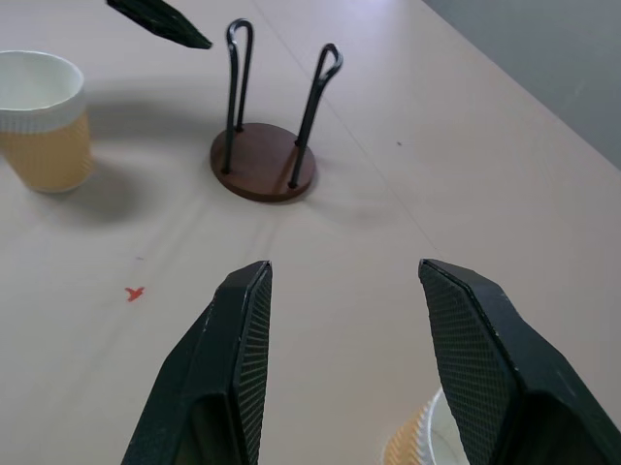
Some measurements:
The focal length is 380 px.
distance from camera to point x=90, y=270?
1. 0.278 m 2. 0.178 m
1

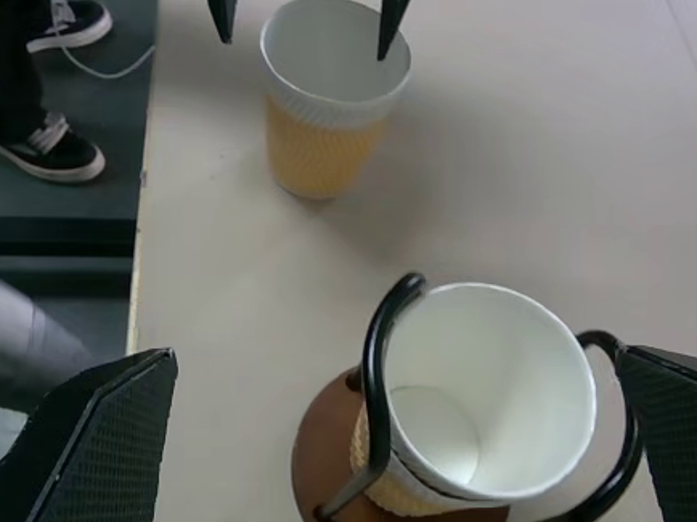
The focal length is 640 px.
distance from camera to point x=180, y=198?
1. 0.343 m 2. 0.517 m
1

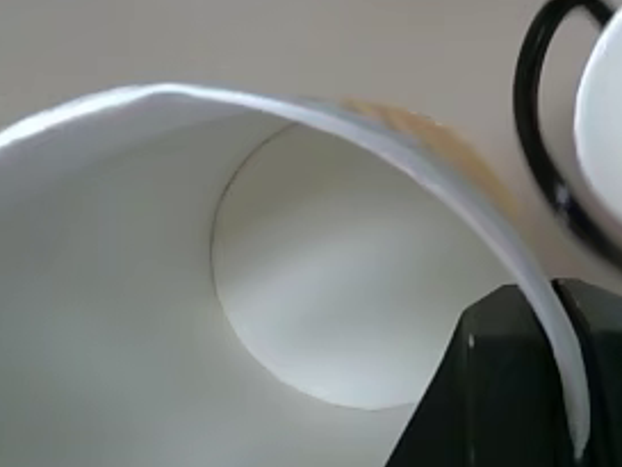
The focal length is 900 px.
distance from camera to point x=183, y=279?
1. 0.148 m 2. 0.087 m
1

